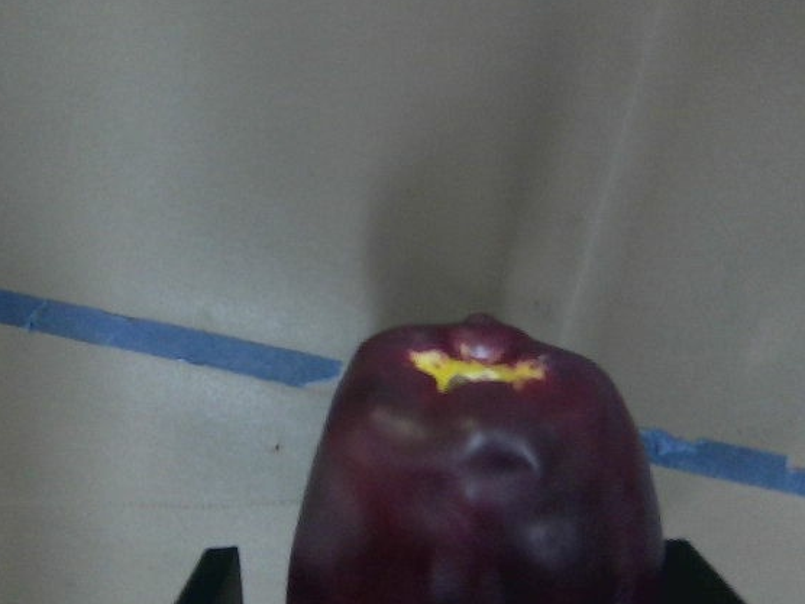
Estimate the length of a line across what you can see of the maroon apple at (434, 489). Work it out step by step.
Actual size ≈ 7.4 cm
Opposite edges: (307, 489), (653, 489)
Size in pixels = 653 - 307 = 346 px
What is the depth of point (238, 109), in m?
0.150
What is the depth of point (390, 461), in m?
0.128
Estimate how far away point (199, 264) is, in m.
0.165
